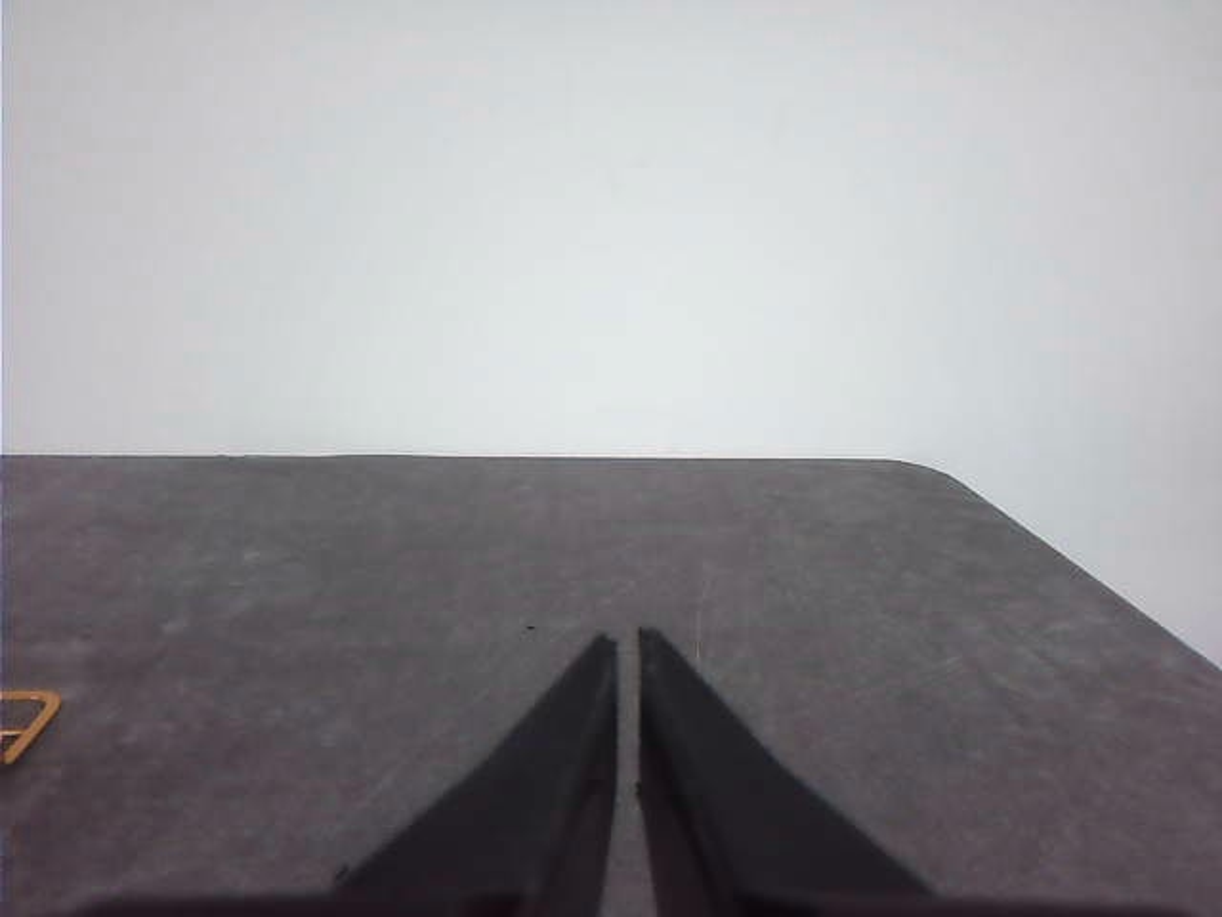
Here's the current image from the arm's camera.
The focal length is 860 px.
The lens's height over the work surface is 0.245 m.
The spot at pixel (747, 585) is 0.000 m above the work surface.
